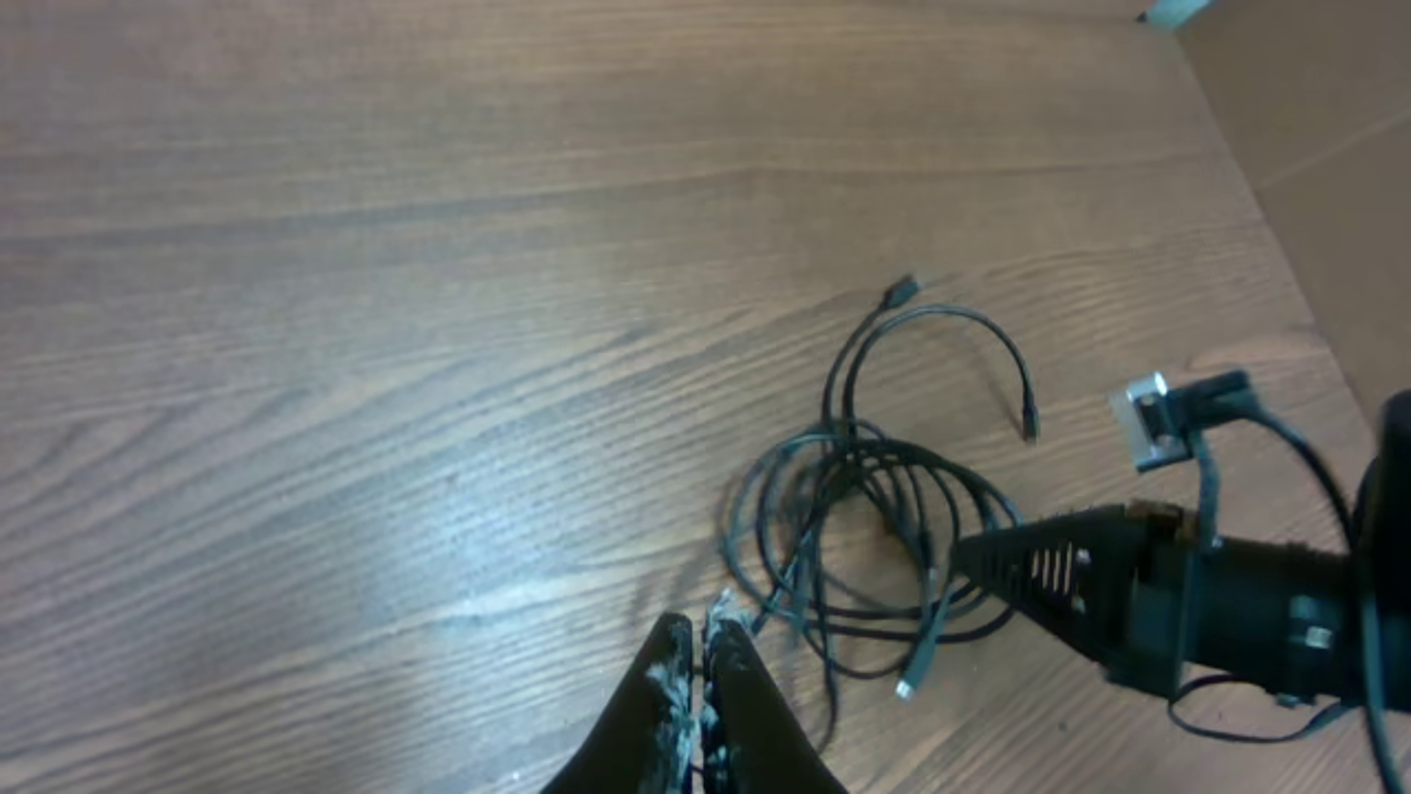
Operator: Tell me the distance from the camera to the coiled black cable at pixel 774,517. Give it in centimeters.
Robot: 42.7 cm.
